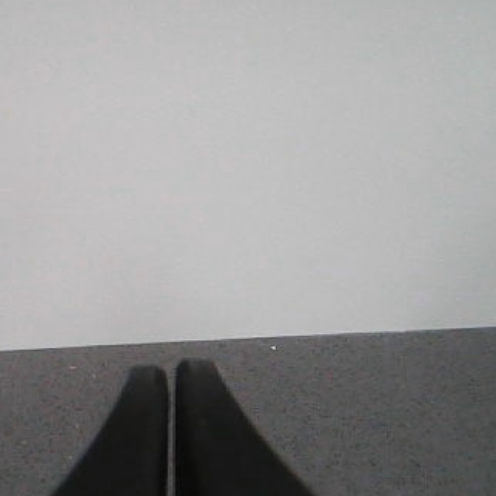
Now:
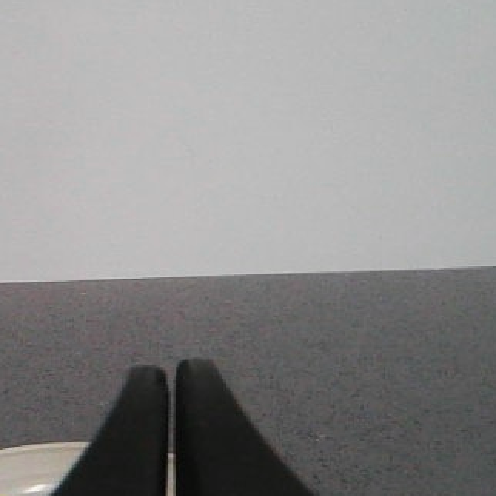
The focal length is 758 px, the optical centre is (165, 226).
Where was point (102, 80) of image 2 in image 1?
[88, 165]
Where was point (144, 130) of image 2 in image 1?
[129, 210]
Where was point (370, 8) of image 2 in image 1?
[348, 98]
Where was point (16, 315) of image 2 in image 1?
[10, 398]
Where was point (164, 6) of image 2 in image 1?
[148, 97]
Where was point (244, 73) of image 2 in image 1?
[225, 157]
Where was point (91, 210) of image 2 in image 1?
[79, 282]
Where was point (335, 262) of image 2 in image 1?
[309, 326]
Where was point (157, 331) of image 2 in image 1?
hidden
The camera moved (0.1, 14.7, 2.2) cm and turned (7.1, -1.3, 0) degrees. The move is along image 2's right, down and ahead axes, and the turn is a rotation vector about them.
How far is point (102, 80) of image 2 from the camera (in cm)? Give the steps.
Match in image 1: (88, 165)
Lens distortion: small
Without the rotation = (88, 165) rotated by (-7.1, 1.3, 0) degrees = (106, 259)
Disparity in y = 259 - 80 = 179 px
Pixels from centre = 259 - 226 = 33 px
Depth = (focal length * move down - pixels from centre * move ahead) / disparity = (758 * 14.7 - 33 * 2.2) / 179 = (11142.6 - 72.6) / 179 = 11070 / 179 = 61.8 cm
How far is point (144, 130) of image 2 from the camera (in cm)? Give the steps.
Match in image 1: (129, 210)
Lens distortion: small
Without the rotation = (129, 210) rotated by (-7.1, 1.3, 0) degrees = (146, 304)
Disparity in y = 304 - 130 = 174 px
Pixels from centre = 304 - 226 = 78 px
Depth = (focal length * move down - pixels from centre * move ahead) / disparity = (758 * 14.7 - 78 * 2.2) / 174 = (11142.6 - 171.6) / 174 = 10971 / 174 = 63.1 cm
